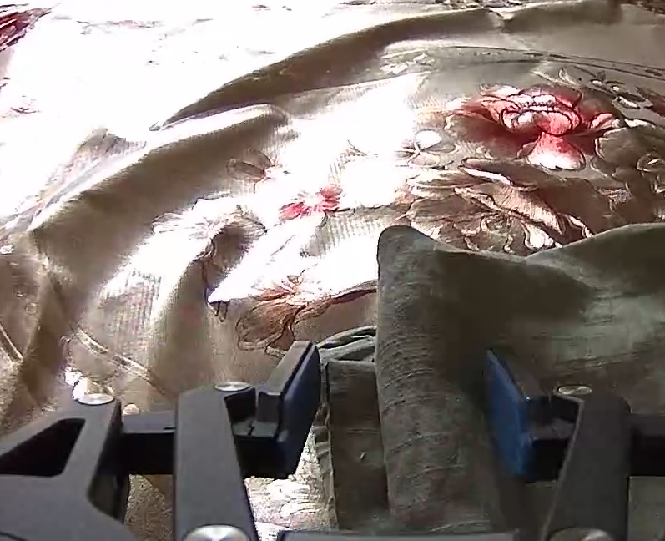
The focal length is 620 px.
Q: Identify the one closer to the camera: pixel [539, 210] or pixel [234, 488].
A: pixel [234, 488]
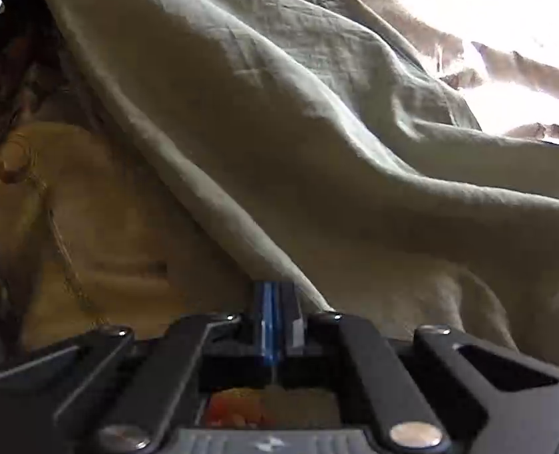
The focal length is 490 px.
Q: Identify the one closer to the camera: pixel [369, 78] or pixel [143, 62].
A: pixel [143, 62]
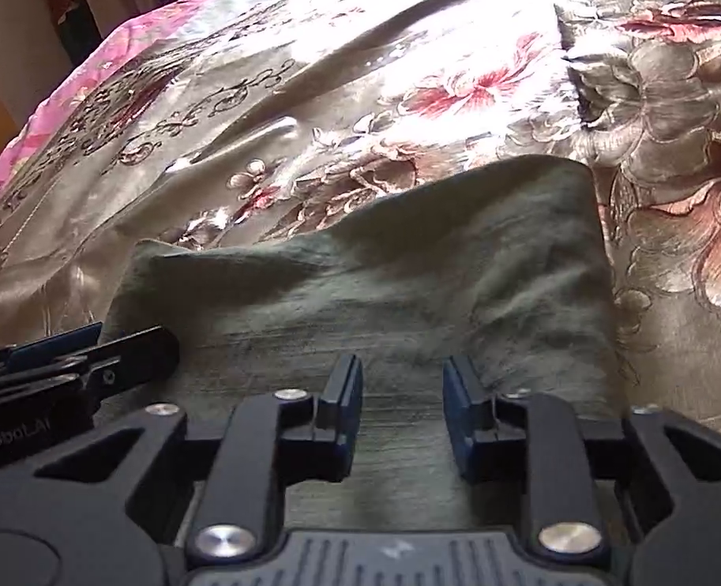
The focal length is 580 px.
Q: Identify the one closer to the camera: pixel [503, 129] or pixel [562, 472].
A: pixel [562, 472]
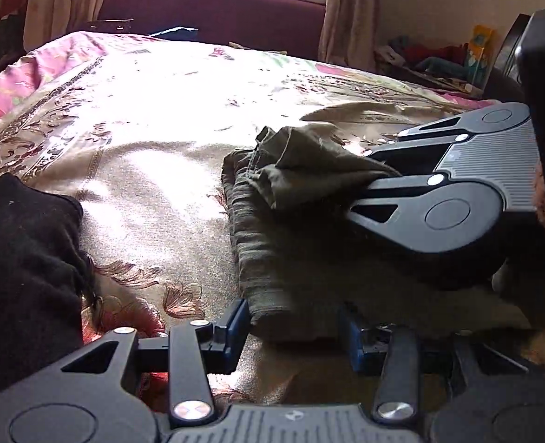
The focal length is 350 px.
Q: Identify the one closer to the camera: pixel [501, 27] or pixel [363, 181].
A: pixel [363, 181]
